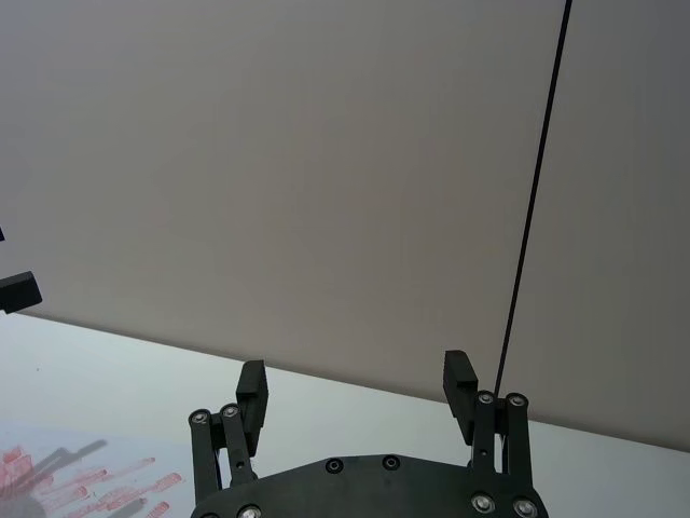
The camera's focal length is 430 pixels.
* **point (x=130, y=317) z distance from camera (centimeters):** 57
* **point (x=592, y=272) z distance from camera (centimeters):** 36
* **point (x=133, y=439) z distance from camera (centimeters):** 40
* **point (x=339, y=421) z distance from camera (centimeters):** 44
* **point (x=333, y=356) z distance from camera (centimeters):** 49
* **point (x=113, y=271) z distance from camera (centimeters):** 55
